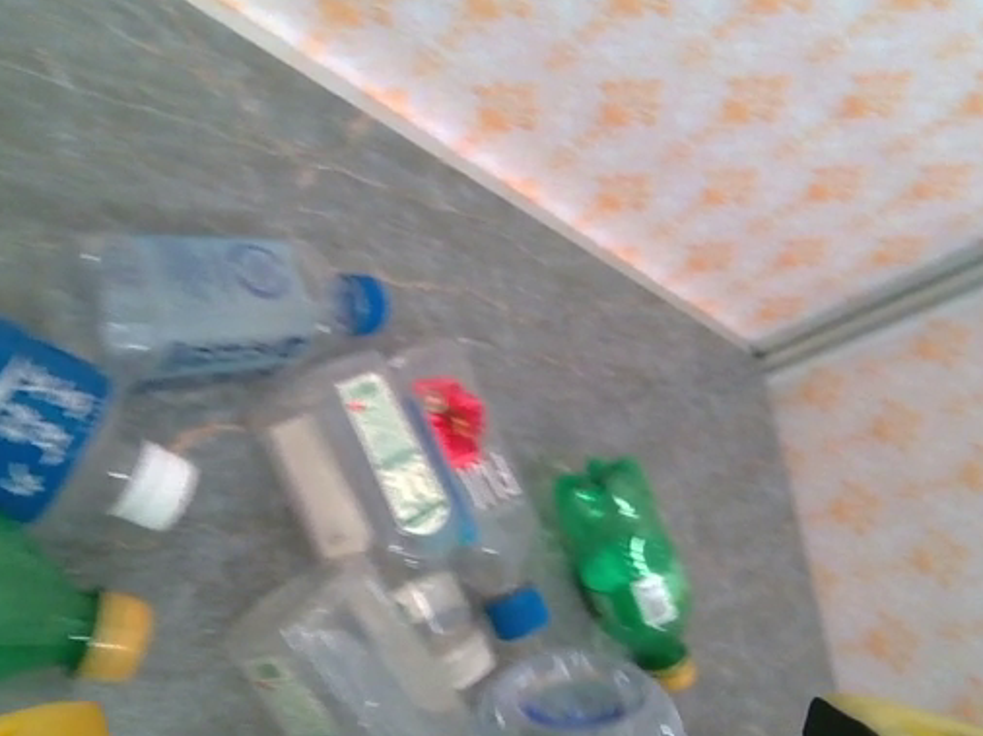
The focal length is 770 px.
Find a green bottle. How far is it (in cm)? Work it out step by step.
Location: (620, 550)
Edges: (588, 594), (676, 558)
Apparent size = sqrt((676 - 588)**2 + (594 - 558)**2) = 95 px
Physical size ~ 5.9 cm
Depth = focal length * physical size / apparent size = 770 * 5.9 / 95 = 47.8 cm
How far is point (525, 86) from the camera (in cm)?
55.7
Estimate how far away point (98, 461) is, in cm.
26.1
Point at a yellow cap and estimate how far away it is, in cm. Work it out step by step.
Location: (125, 618)
Edges: (106, 680), (132, 596)
Apparent size = sqrt((132 - 106)**2 + (680 - 596)**2) = 88 px
Physical size ~ 2.8 cm
Depth = focal length * physical size / apparent size = 770 * 2.8 / 88 = 24.5 cm
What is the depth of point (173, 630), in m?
0.314
